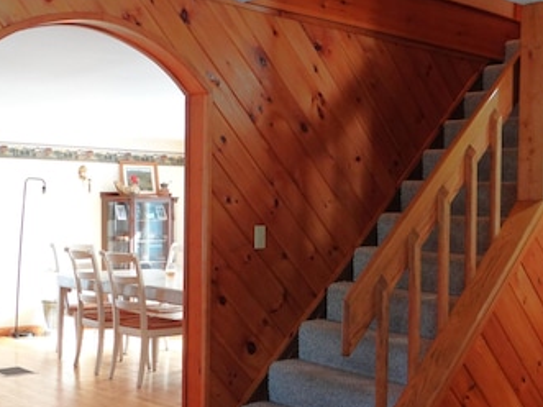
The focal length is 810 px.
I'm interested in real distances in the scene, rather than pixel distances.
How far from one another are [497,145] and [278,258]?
115 cm

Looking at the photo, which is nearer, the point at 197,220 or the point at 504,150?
the point at 197,220

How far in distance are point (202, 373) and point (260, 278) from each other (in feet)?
1.78

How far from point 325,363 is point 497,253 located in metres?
0.96

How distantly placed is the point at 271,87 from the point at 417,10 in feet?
4.04

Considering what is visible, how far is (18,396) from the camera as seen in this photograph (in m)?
5.40

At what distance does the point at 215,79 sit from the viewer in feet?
12.1

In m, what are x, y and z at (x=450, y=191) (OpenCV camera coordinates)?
(0.73, -0.05, 3.35)

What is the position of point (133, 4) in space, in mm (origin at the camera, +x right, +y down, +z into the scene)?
(-574, -826, 3353)

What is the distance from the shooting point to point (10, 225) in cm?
845

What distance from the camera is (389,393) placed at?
3.51 m

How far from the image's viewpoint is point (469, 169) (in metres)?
3.42

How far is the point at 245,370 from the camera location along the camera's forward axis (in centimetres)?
384

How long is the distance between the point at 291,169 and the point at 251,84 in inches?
18.8

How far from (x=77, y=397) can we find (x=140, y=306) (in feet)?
2.69

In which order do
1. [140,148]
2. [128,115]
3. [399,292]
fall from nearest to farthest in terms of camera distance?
[399,292] < [128,115] < [140,148]

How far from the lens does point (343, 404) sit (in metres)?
3.57

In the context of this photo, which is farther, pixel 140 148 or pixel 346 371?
pixel 140 148

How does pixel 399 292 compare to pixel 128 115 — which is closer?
pixel 399 292

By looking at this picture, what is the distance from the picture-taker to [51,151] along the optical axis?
29.1 ft

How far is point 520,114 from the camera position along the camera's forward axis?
392 centimetres

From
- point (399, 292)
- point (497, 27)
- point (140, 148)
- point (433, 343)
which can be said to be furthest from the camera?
point (140, 148)

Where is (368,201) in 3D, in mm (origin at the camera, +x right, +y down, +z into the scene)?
(525, -12, 4440)
